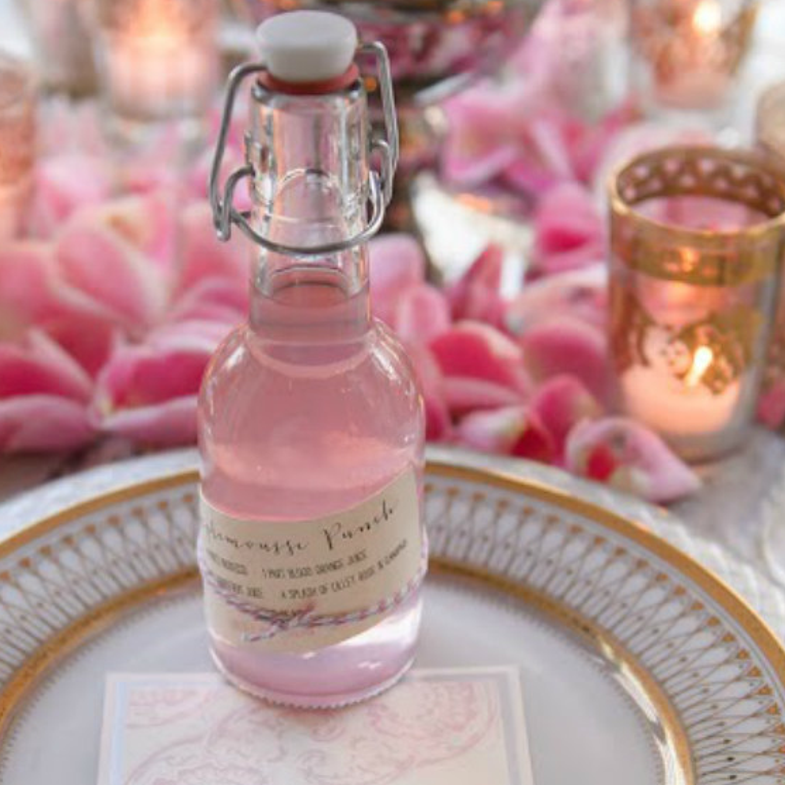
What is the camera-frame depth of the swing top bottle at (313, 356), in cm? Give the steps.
Edge pixels: (313, 10), (313, 708)
Real size across the view ≈ 26.6 cm
Size in the image = 708 − 10 = 698 px
Focal length ≈ 1680 px
Distance from the camera = focal length × real size / size in the image = 1680 × 26.6 / 698 = 64.0 cm
